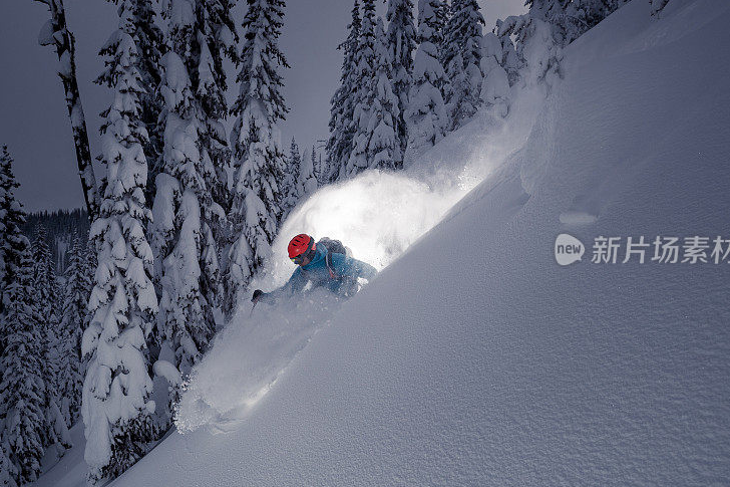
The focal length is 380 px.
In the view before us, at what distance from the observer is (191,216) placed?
11.0 meters

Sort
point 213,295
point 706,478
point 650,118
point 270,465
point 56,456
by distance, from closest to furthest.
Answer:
point 706,478 < point 270,465 < point 650,118 < point 213,295 < point 56,456

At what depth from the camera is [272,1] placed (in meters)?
14.0

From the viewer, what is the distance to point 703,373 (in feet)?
4.57

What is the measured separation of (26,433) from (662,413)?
25.4m

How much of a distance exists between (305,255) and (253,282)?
680 cm

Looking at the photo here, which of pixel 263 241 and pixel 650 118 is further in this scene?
pixel 263 241

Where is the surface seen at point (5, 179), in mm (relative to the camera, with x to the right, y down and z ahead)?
(-14787, -2630, 15999)

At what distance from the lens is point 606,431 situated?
140 cm

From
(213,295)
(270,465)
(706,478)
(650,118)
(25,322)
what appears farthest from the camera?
(25,322)

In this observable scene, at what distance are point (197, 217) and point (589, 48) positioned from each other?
10.6 meters

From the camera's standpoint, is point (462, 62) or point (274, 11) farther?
point (462, 62)

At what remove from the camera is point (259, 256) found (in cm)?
1302

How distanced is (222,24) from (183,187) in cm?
535

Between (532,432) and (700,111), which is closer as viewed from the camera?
(532,432)

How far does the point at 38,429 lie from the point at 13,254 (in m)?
9.81

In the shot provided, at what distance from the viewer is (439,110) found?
2012 cm

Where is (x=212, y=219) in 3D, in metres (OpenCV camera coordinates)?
(-4.73, -0.74, 11.84)

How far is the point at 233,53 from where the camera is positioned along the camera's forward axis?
41.1 feet

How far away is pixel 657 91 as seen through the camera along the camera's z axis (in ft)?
11.9

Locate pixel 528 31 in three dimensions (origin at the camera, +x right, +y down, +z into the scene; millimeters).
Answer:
(3061, -3944, 7005)

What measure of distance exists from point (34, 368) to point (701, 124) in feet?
81.9

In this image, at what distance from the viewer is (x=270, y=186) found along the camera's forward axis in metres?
13.6
